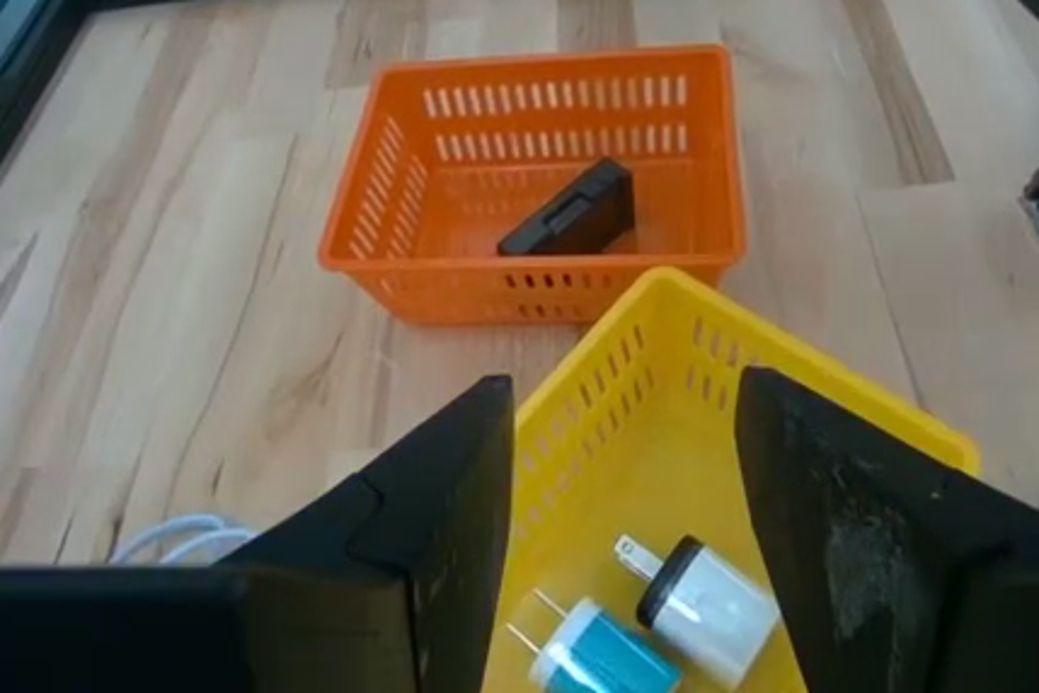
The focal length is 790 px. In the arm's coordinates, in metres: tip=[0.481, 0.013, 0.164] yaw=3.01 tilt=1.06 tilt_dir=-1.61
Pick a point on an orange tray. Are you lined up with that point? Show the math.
Orange tray: at (408, 124)
Going straight down, the gripper lands at: (683, 665)
Offset right in the image ≈ -0.100 m
Offset up in the image ≈ 0.225 m
Image right, in the arm's axes = (cos(yaw), sin(yaw)) = (cos(3.01), sin(3.01)) = (-0.991, 0.131)
Image up, in the arm's axes = (-sin(yaw), cos(yaw)) = (-0.131, -0.991)
Move = offset right · image right + offset up · image up = -0.100 · (-0.991, 0.131) + 0.225 · (-0.131, -0.991) = (0.070, -0.236) m
New position = tip + move = (0.481, 0.013) + (0.070, -0.236) = (0.551, -0.223) m
Distance to move = √(0.070² + (-0.236)²) = 0.246 m
Lined up (within 0.02 m)? 0.246 ≥ 0.02, so no
